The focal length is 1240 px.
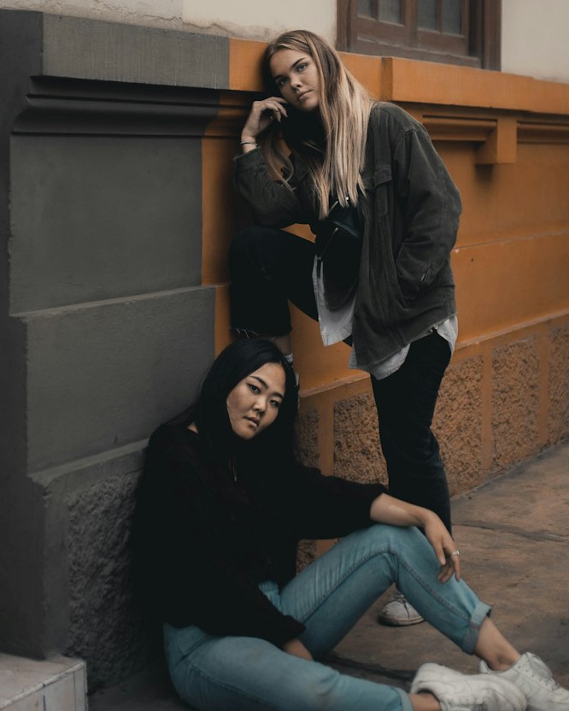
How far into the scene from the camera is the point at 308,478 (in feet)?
11.4

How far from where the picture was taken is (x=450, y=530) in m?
4.43

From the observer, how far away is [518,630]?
397 centimetres

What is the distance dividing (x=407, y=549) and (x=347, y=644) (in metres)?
0.72

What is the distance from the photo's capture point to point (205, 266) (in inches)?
152

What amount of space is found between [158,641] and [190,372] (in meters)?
0.79

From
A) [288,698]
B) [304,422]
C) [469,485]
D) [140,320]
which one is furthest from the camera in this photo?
[469,485]

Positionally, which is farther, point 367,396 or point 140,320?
point 367,396

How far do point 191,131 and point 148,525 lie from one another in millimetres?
1210

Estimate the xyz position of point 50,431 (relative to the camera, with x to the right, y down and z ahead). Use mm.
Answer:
(-608, 198, 3258)

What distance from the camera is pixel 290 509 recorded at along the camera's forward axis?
3468mm

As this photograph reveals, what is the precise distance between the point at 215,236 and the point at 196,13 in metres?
0.69

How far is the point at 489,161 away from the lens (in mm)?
5501

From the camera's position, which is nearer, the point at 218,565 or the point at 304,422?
the point at 218,565

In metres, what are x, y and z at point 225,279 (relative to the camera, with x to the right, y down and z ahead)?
(-0.19, -0.24, 3.97)

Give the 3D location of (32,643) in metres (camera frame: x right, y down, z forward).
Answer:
(-0.65, 0.74, 3.27)

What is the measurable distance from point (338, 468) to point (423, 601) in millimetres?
1263

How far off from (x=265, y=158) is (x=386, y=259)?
497 millimetres

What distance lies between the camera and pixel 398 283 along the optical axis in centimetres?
376

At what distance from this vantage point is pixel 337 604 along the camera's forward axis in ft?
11.0

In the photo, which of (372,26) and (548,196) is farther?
(548,196)

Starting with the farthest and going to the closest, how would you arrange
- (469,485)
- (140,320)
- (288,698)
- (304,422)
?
(469,485), (304,422), (140,320), (288,698)

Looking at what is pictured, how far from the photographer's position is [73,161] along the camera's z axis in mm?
3306
